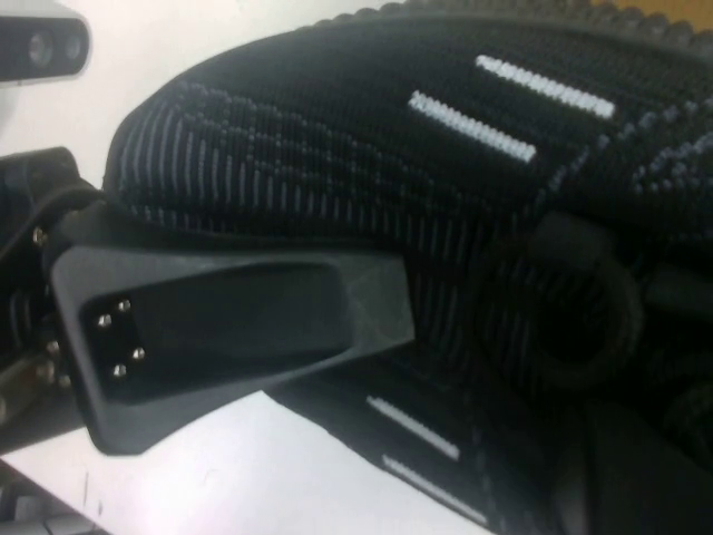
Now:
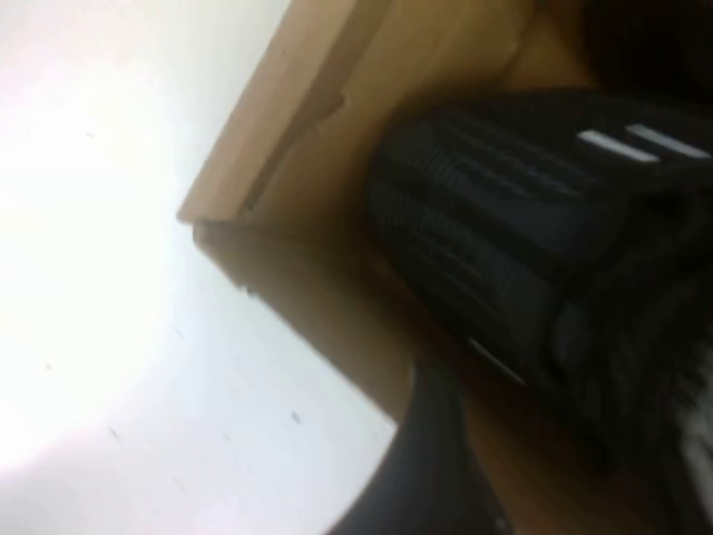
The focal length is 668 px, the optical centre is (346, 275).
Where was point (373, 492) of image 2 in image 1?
on the gripper
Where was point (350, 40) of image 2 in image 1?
out of view
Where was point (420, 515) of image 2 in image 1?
on the gripper
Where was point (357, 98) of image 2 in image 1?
out of view
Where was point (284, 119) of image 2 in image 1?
out of view
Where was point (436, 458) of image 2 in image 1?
on the gripper
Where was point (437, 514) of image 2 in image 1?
on the gripper
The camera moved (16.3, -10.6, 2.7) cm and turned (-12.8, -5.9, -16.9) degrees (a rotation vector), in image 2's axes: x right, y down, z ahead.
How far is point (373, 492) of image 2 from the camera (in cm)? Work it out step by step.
Match in image 1: it moves with the camera, so can't triangulate
Depth by eye ≈ 7.5 cm
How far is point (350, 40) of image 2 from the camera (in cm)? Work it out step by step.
Match in image 1: out of view, so can't triangulate
Depth by eye ≈ 21.7 cm
